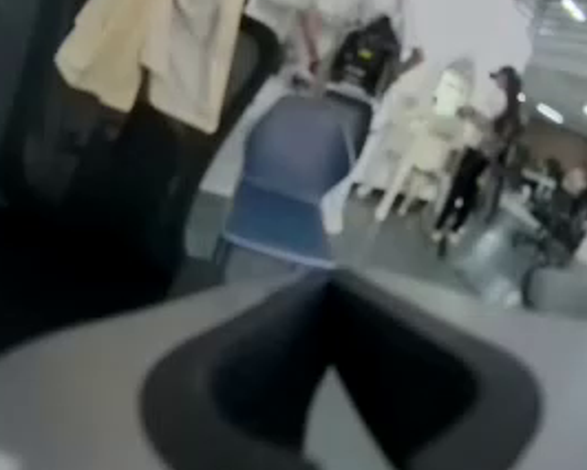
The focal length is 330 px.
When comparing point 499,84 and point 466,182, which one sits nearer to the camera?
point 499,84

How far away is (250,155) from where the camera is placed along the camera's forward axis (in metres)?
1.228

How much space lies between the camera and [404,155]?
2.590 meters

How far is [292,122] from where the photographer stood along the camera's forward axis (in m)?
1.213

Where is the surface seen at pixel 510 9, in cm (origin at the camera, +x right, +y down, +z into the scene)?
(215.1, -202.9, 230.2)

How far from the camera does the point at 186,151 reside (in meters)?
0.602

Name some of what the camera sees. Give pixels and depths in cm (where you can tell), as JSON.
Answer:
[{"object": "black office chair", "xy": [14, 201]}, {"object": "cream garment", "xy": [159, 18], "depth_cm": 48.7}]

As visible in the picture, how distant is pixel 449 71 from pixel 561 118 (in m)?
4.658

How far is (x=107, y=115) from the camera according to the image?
563 mm

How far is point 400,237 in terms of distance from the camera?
2603 millimetres

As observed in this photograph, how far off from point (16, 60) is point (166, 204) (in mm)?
452

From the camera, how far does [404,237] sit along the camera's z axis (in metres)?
2.631

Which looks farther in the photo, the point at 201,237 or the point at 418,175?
the point at 418,175

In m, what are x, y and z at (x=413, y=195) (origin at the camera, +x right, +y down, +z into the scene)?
(1.070, -0.316, 2.887)

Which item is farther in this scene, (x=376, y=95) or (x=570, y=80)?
(x=570, y=80)

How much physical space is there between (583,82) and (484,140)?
3986 millimetres

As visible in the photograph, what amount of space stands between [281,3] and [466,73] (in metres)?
1.870

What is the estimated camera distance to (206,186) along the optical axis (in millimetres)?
2004
